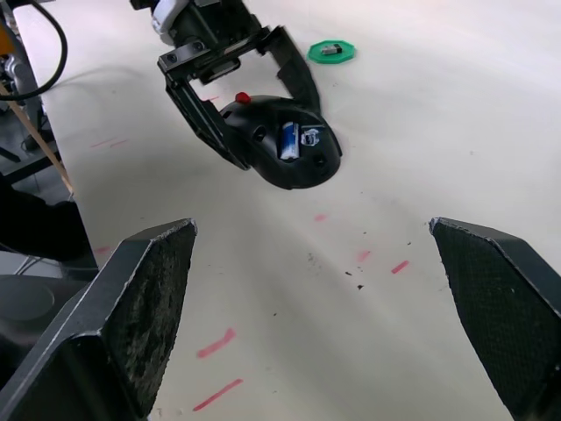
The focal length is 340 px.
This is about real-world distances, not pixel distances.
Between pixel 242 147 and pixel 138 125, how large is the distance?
4.63 inches

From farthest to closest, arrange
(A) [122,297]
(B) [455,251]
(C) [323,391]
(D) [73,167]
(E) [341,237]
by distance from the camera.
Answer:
(D) [73,167] → (E) [341,237] → (C) [323,391] → (B) [455,251] → (A) [122,297]

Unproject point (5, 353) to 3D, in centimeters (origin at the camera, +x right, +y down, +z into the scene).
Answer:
(-22.0, 11.9, 27.0)

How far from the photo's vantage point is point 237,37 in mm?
220

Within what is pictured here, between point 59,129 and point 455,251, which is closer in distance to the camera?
point 455,251

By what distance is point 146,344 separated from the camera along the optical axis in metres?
0.07

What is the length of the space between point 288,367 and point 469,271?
0.310 feet

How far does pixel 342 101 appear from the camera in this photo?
0.29 m

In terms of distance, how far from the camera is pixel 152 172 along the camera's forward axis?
0.817 feet

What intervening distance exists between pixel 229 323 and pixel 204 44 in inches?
6.61

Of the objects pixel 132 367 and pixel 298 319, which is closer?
pixel 132 367

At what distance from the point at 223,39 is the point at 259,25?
0.102 ft

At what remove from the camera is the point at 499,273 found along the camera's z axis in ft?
0.23

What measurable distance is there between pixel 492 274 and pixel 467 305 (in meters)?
0.01

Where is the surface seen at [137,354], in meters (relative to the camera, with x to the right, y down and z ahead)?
(-0.027, 0.028, 0.064)

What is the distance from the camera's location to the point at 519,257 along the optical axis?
6.9 cm

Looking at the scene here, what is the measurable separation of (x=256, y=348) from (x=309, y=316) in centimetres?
2.9

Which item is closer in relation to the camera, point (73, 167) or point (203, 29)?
point (203, 29)

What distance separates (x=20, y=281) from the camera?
34.0cm

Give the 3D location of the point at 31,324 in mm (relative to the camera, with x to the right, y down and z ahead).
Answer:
(-228, 111, 309)

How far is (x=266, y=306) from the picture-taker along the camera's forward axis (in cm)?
16.9

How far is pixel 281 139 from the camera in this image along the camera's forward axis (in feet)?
0.74

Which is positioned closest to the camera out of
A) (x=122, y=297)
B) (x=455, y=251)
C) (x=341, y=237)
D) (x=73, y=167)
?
(x=122, y=297)
